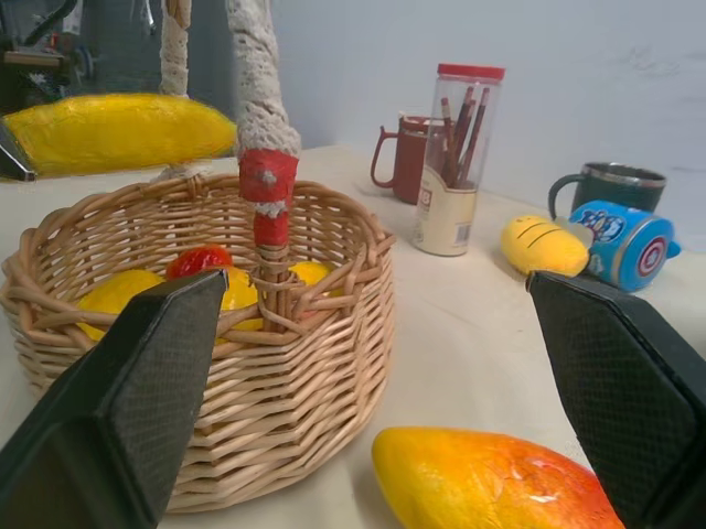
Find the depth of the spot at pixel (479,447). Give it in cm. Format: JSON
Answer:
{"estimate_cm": 18.3}
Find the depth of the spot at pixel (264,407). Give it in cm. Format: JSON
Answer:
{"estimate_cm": 17.4}
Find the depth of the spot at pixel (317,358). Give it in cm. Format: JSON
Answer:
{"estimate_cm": 18.4}
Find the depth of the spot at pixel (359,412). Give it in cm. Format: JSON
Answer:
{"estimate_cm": 21.9}
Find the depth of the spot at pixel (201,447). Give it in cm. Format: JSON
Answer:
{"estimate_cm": 17.3}
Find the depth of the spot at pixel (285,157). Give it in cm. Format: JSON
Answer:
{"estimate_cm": 14.8}
